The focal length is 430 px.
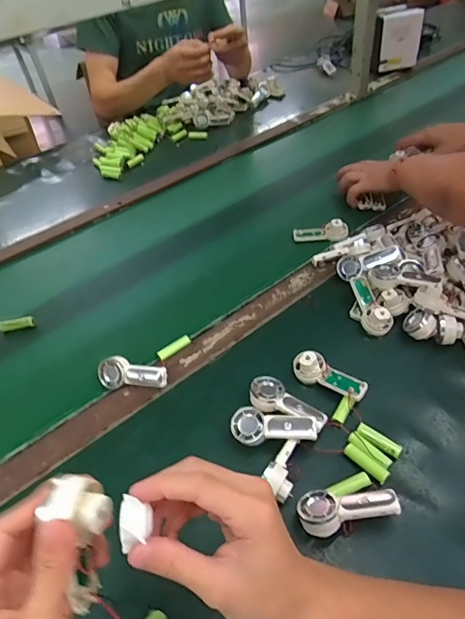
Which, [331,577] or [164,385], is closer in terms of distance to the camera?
[331,577]

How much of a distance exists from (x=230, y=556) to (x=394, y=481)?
256 mm

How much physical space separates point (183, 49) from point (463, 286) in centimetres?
89.8

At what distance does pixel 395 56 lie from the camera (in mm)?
1235

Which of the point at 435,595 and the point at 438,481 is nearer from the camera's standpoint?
the point at 435,595

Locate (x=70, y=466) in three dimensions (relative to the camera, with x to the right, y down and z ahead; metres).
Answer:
(-0.191, 0.185, 0.506)

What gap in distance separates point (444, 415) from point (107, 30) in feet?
4.028

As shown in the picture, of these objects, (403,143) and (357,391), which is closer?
(357,391)

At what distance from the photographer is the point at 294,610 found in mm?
269

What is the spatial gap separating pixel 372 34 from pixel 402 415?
0.998 meters

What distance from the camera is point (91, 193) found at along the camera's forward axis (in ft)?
3.163

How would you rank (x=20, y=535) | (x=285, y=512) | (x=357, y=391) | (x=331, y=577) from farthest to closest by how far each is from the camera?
(x=357, y=391) → (x=285, y=512) → (x=331, y=577) → (x=20, y=535)

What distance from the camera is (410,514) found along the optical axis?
427 millimetres

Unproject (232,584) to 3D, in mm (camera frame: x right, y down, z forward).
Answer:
(0, 164, 255)

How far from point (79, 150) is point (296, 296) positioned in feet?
2.813

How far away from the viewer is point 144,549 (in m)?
0.254

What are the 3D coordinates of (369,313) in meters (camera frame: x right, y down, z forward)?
(0.187, 0.005, 0.587)

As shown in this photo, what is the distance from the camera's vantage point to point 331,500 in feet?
1.370

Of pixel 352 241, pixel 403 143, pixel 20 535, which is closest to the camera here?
pixel 20 535

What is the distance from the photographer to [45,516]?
0.245m

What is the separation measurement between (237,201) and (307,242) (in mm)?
245

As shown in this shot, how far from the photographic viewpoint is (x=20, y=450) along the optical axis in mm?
521

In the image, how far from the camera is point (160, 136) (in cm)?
112.1
